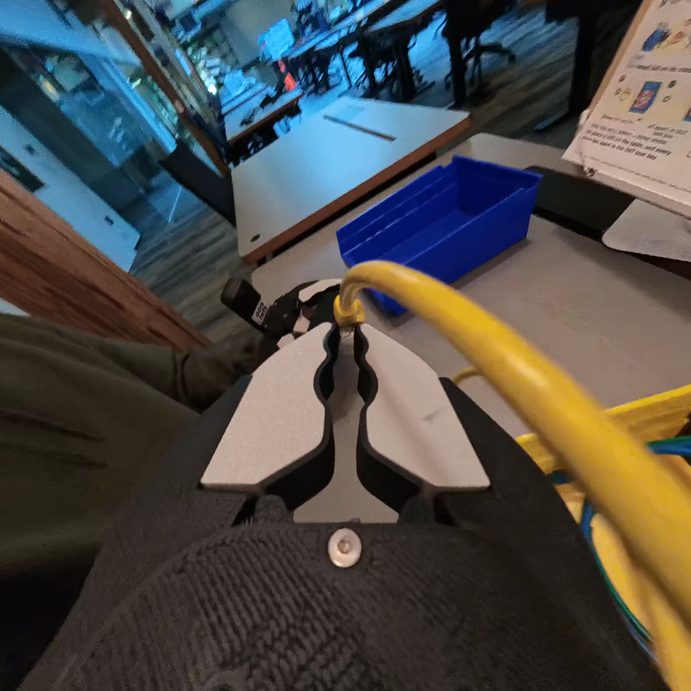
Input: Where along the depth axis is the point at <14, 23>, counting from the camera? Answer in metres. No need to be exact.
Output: 3.60 m
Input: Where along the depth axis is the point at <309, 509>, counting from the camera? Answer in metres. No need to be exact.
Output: 0.38 m
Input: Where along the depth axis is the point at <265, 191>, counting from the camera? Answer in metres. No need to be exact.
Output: 1.14 m
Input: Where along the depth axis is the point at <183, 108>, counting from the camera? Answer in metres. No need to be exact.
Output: 3.90 m
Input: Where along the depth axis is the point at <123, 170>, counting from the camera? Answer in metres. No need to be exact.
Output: 4.56 m
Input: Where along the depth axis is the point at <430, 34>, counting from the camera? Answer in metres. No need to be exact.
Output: 4.65 m
